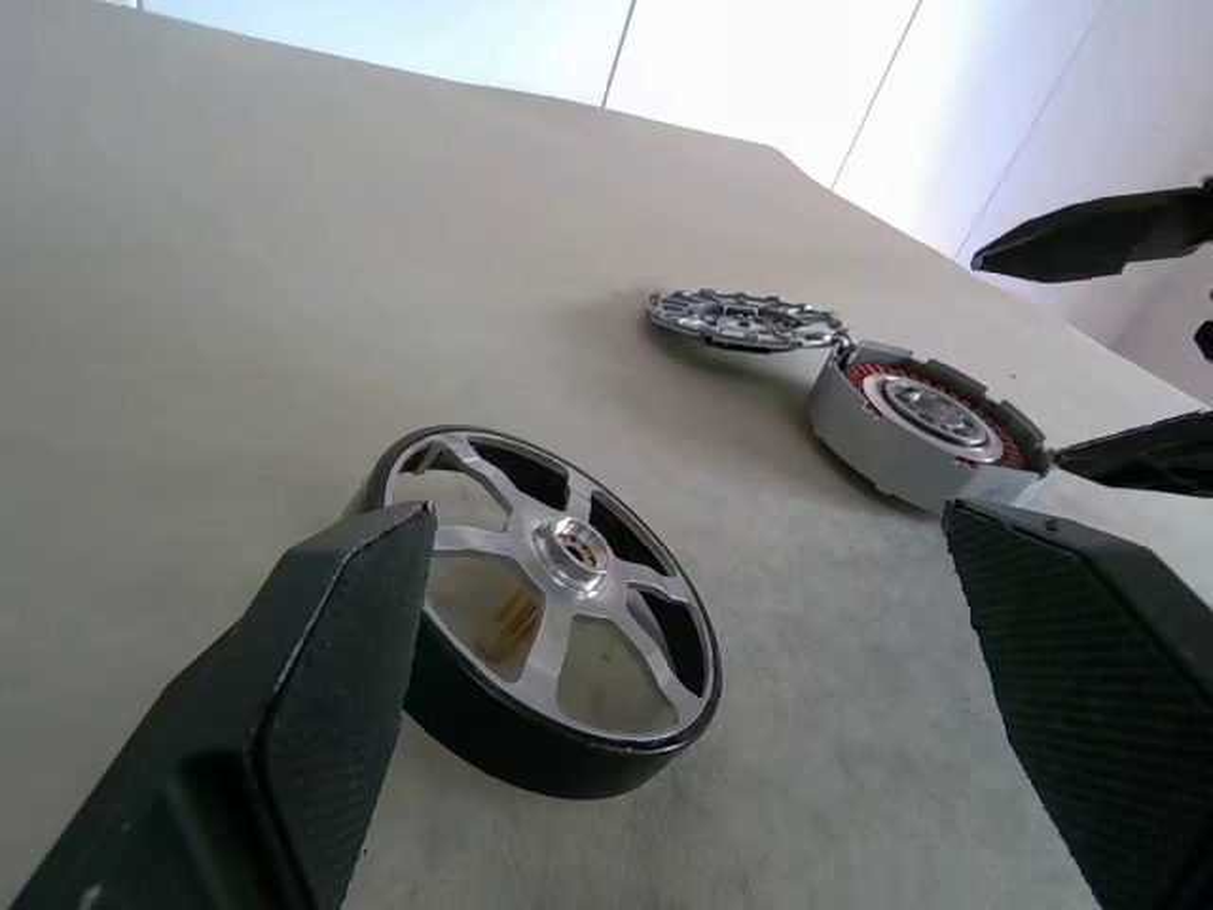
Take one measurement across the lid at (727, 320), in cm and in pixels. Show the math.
True size ≈ 8.7 cm
Endpoints: (648, 311), (847, 334)
Size in pixels = sqrt((847 - 648)^2 + (334 - 311)^2) = 200 px
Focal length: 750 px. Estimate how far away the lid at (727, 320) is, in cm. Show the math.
Distance = focal length * true size / size in pixels = 750 * 8.7 / 200 = 32.6 cm
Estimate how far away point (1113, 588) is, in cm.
7.0
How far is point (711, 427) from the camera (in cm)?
26.5
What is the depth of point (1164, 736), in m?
0.063
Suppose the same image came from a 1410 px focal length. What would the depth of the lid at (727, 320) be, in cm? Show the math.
Distance = focal length * true size / size in pixels = 1410 * 8.7 / 200 = 61.3 cm
